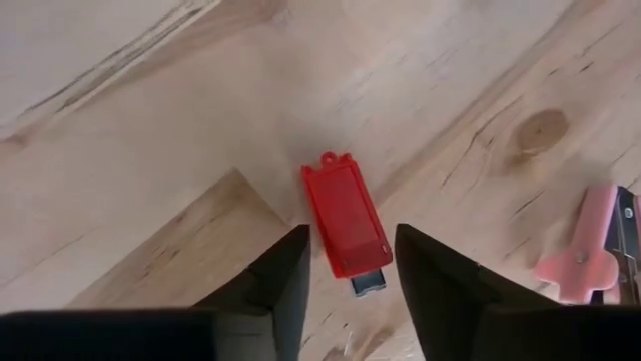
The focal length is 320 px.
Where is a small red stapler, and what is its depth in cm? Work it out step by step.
Pixel: (346, 223)
Edges: (320, 157), (373, 289)
Apparent span = √((373 − 320)² + (289 − 157)²) = 142 px
True span ≈ 4.8 cm
Distance from the camera = focal length × true span / apparent span = 320 × 4.8 / 142 = 10.8 cm
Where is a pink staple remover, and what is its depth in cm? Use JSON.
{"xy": [591, 255], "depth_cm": 13.0}
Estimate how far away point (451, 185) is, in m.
0.127
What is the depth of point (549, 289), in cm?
14.0
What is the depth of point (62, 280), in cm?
10.2
